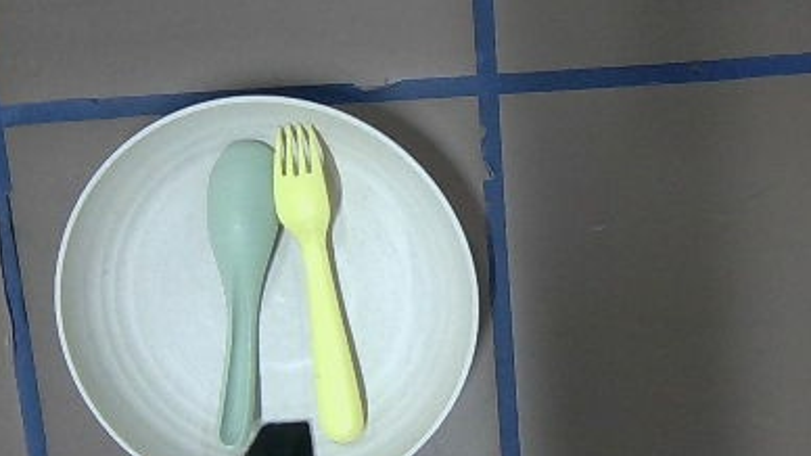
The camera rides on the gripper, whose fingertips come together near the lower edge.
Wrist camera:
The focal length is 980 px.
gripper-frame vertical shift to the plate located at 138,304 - Down by 7 cm.
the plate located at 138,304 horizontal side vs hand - Left.
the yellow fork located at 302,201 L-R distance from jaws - Left by 13 cm.
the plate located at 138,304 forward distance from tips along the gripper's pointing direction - 30 cm.
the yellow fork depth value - 45 cm.
